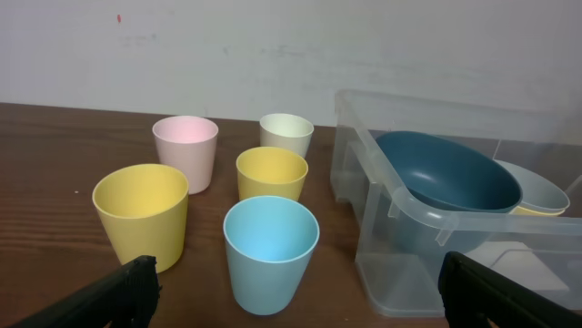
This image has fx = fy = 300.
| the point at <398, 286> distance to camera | 25 centimetres |
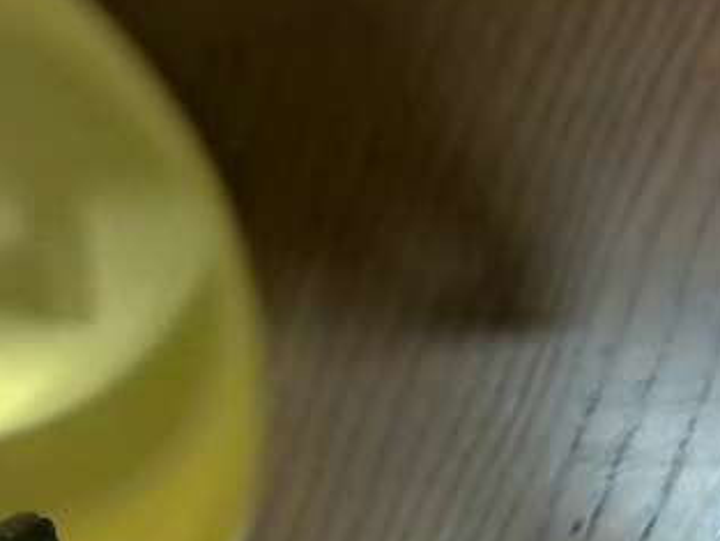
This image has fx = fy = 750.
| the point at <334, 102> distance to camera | 12 centimetres |
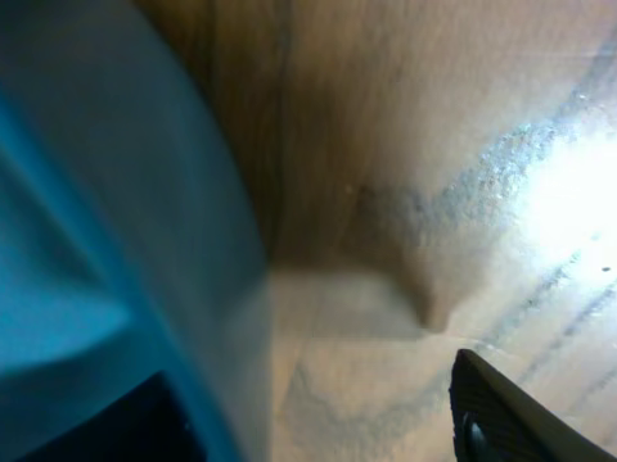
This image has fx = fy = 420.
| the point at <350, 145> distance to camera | 9 centimetres |
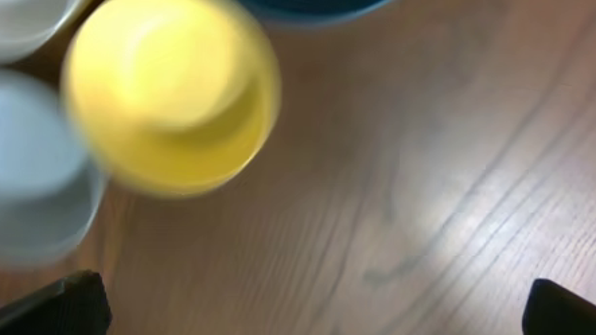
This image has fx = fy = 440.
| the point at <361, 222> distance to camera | 32 centimetres |
